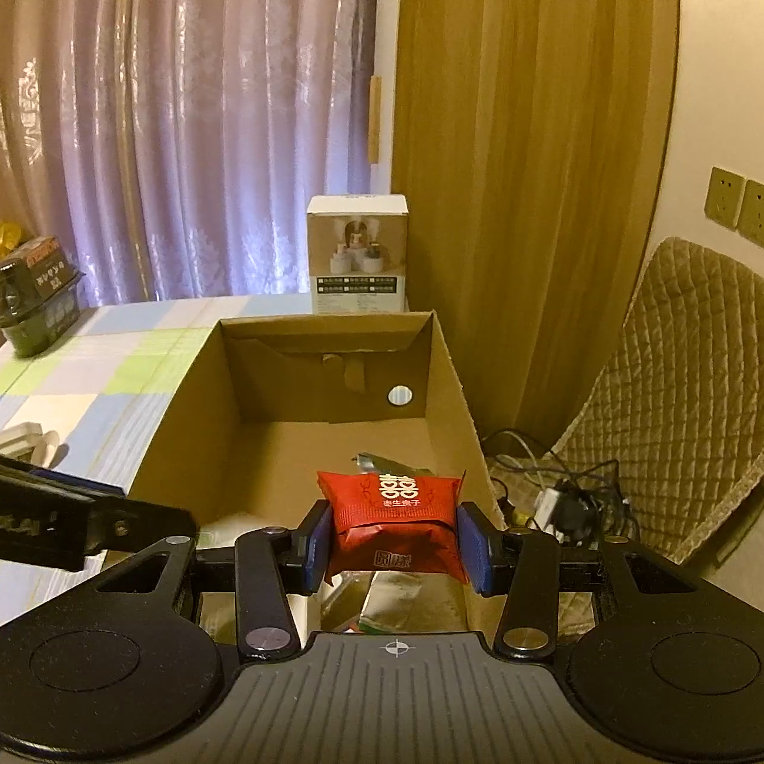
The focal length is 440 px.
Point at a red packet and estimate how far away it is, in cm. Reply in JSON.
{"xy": [392, 520], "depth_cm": 13.5}
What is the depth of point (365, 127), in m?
1.246
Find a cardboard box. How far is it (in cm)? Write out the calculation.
Pixel: (356, 234)
Endpoints: (308, 253), (405, 253)
Span in pixels = 405 - 308 = 97 px
Real span ≈ 12.8 cm
Depth = focal length × real span / span in pixels = 440 × 12.8 / 97 = 58.1 cm
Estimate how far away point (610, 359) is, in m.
0.763
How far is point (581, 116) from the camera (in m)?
0.572
